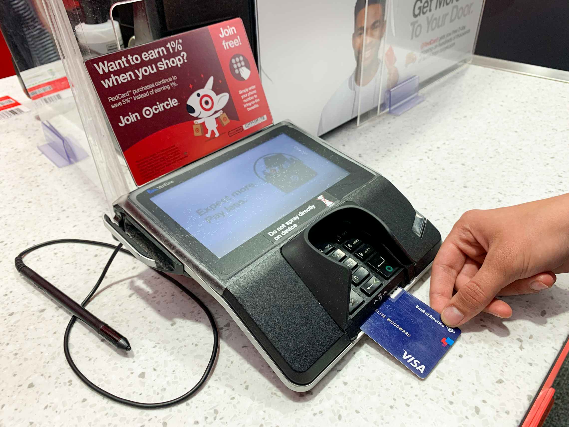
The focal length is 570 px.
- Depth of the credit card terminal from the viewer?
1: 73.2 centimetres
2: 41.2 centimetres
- 2
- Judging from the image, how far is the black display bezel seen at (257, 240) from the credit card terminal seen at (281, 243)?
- 1.8 centimetres
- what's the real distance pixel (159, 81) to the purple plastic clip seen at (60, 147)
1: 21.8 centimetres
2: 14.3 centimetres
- 1
